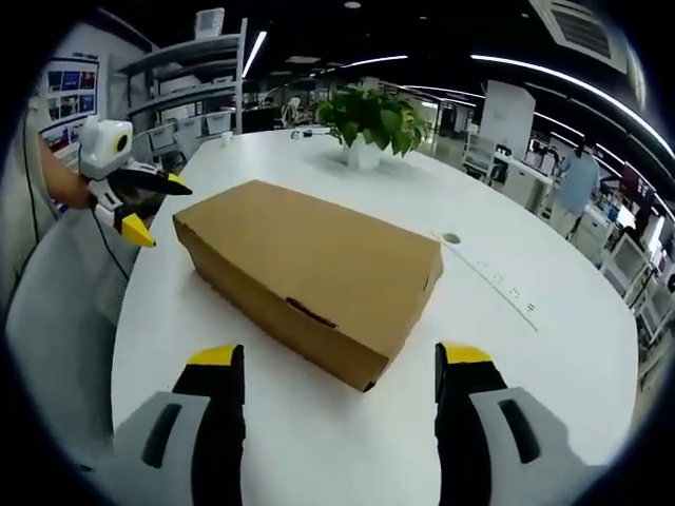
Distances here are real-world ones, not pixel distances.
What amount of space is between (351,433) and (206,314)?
0.697 feet

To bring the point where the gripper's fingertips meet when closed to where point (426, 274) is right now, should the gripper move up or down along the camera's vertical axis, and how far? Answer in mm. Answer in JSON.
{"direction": "up", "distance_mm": 33}

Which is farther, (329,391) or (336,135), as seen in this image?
(336,135)

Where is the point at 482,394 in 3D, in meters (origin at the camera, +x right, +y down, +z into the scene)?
(0.050, 0.050, 0.052)

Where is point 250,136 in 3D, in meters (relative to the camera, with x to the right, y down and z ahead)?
(-0.609, -0.781, 1.312)

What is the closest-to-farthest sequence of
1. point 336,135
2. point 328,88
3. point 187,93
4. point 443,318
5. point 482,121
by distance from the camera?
point 443,318, point 336,135, point 187,93, point 482,121, point 328,88

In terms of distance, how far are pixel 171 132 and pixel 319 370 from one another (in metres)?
2.612

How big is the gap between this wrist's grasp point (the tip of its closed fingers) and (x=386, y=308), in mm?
34

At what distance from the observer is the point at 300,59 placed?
14.712 feet

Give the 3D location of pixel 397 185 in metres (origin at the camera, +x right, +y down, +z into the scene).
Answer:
(0.173, -0.191, 0.625)

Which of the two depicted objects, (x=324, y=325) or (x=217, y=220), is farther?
(x=217, y=220)

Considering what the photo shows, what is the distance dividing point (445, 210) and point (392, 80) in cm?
655.4

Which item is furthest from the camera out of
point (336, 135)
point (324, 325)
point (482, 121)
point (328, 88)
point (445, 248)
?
point (328, 88)

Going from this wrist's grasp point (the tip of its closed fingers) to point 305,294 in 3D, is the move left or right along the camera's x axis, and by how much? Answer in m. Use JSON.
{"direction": "left", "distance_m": 0.035}

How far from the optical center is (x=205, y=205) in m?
0.257

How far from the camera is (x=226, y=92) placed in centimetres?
203.8

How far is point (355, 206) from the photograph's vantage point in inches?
19.23

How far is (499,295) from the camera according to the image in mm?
286

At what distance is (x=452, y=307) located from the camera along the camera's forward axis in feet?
0.882

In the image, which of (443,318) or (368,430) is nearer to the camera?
(368,430)

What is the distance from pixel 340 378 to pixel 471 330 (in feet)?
0.587

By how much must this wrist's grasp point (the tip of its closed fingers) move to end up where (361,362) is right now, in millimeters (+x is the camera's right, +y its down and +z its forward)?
(4, 23, 13)

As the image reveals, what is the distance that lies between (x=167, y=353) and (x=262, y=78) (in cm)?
690.1

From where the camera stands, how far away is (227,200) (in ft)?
0.884

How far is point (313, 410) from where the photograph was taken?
6.40 inches

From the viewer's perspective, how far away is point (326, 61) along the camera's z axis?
4.675m

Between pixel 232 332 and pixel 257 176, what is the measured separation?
52.8 centimetres
